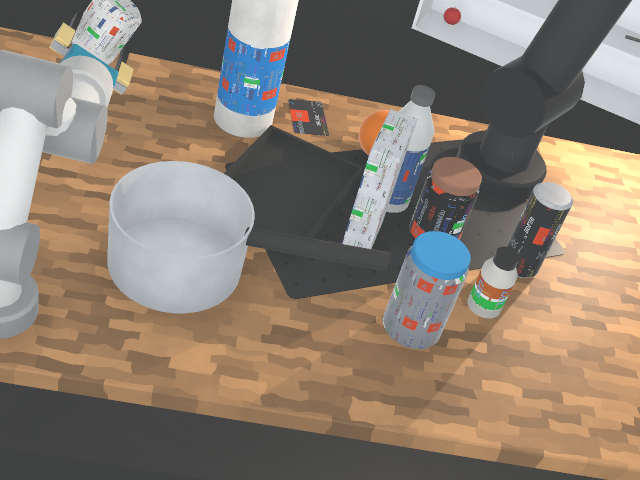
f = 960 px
| point column 329, row 186 distance from lens | 1.36 m |
| the can located at column 539, row 226 camera distance | 1.24 m |
| the bottle located at column 494, row 283 observed depth | 1.19 m |
| the jar located at column 426, row 289 camera range | 1.10 m |
